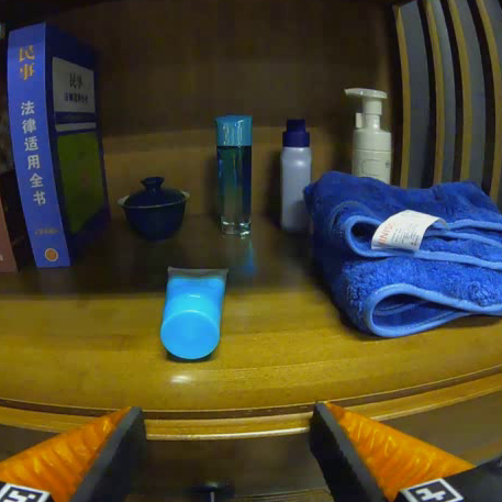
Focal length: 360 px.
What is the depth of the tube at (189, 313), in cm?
17.4
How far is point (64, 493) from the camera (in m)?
0.073
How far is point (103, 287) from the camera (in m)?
0.264
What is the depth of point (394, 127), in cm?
40.9
